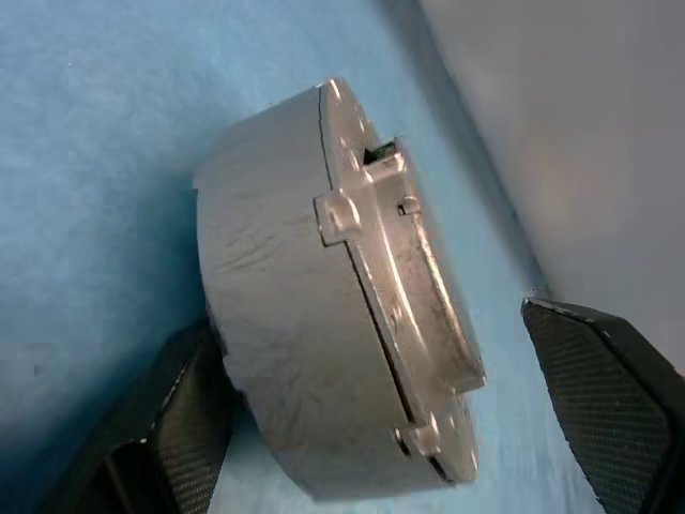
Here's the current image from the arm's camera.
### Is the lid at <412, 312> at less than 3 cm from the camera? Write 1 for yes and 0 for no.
0

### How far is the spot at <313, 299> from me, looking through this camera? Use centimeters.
7.1 cm or so.

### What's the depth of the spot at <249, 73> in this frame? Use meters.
That's 0.148 m.

